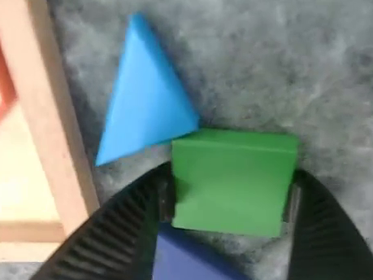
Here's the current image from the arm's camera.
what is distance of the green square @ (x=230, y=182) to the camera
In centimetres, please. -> 12.0 centimetres
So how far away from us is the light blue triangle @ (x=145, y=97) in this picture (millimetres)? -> 107 millimetres
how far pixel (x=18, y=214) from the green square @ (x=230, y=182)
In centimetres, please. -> 8.3 centimetres
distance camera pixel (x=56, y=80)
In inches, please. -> 4.4 inches
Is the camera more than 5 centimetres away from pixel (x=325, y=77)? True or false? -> true
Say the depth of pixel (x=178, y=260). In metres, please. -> 0.142 metres
